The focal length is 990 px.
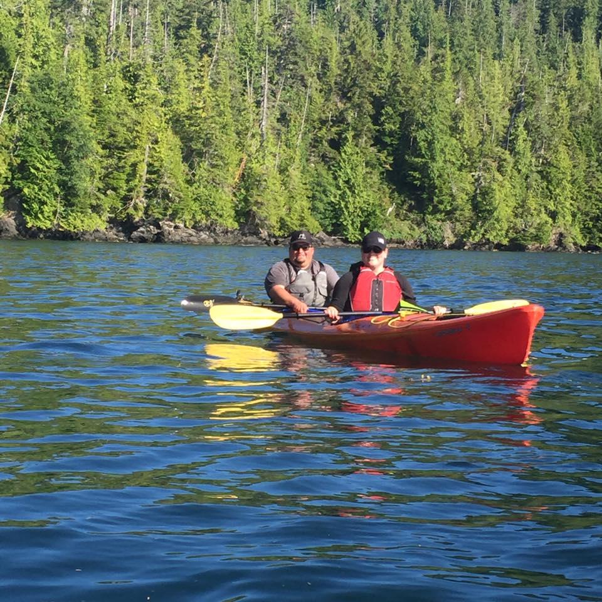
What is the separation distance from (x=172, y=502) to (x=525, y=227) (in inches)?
2993

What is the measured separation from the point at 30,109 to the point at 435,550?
195 ft

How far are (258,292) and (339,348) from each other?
9.15 meters

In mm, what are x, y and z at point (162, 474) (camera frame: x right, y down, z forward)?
(-809, 1010, 5738)

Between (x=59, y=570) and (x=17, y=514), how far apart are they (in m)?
0.82

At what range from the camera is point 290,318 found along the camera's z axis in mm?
12914

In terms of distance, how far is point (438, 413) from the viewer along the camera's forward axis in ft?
25.8

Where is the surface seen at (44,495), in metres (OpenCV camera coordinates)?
(-1.36, 1.03, 5.23)

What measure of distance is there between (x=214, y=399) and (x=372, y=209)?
222 feet

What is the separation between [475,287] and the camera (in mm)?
25609

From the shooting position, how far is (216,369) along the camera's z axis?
10.2 m

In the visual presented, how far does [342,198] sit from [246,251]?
26.3 metres

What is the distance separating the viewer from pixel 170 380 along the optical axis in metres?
9.37

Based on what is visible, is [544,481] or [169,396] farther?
[169,396]

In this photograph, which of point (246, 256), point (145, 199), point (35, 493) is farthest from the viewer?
point (145, 199)

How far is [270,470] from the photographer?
5883 millimetres

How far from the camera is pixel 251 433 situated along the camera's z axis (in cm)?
692

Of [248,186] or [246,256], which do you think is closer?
[246,256]

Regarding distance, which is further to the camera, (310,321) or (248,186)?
(248,186)

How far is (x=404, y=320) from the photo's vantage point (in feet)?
37.4

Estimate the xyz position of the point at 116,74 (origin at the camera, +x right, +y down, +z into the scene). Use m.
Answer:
(-13.34, -16.37, 71.19)

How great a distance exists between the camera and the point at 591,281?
29.9m

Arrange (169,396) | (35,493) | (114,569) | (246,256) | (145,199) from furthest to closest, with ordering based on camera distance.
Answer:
(145,199)
(246,256)
(169,396)
(35,493)
(114,569)
